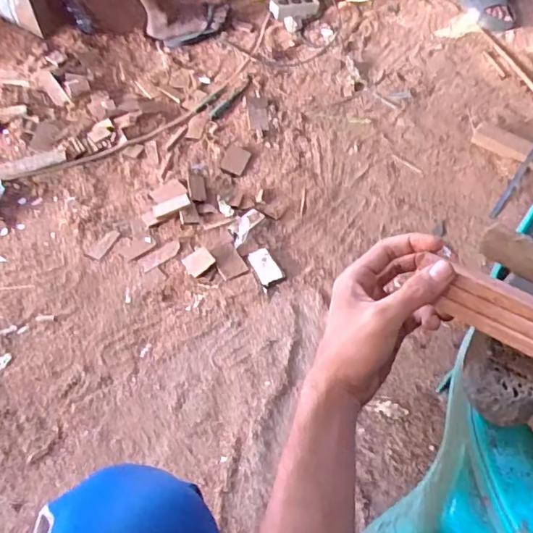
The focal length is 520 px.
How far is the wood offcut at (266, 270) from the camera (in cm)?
109.3
